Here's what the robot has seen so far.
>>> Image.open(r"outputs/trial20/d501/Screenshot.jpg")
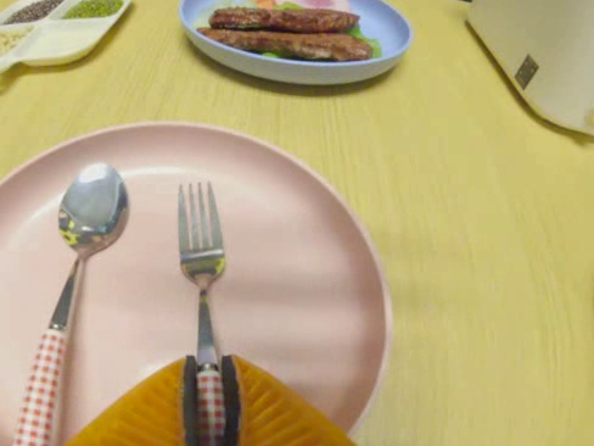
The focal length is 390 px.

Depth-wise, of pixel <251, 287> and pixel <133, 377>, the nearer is pixel <133, 377>.
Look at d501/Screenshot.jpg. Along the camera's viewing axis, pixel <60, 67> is 0.257 m out.
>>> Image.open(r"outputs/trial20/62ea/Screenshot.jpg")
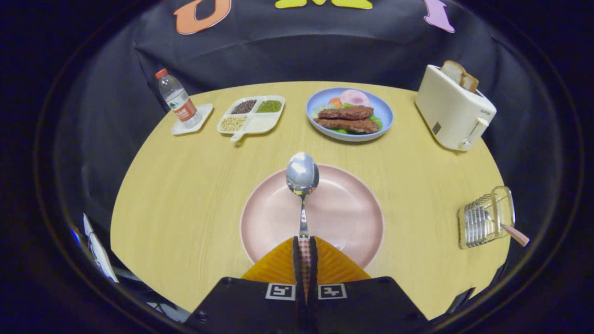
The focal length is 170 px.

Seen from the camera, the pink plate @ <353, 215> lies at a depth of 0.234 m.
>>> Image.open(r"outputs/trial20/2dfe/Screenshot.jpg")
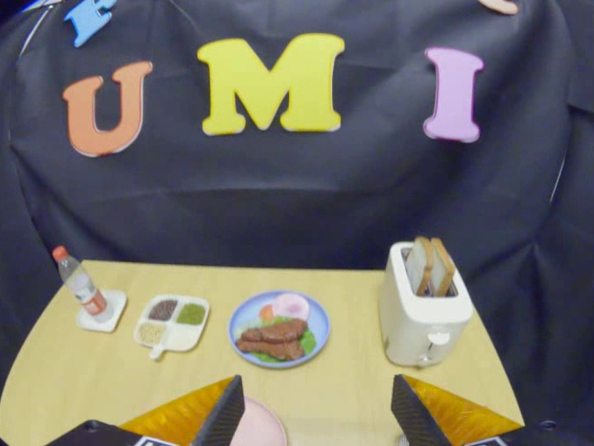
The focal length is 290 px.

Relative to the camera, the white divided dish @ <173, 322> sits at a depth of 0.557 m.
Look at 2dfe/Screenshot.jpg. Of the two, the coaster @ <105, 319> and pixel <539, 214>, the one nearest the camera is the coaster @ <105, 319>.
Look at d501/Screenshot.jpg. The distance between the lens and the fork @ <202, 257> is 0.179 m.
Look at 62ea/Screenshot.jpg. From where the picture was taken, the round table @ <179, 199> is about 0.290 m away.
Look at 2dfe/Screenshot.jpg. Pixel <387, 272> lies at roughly 0.556 m from the camera.
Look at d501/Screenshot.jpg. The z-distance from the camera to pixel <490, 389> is 0.166 m.
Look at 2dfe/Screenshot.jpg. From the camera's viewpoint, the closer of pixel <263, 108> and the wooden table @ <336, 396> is the wooden table @ <336, 396>.
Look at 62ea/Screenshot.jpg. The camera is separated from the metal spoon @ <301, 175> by 0.176 m.
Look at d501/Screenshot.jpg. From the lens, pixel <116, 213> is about 0.180 m away.
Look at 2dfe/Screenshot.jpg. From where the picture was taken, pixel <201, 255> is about 0.859 m away.
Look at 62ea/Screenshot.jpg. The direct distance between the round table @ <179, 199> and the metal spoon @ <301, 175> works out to 0.291 m.
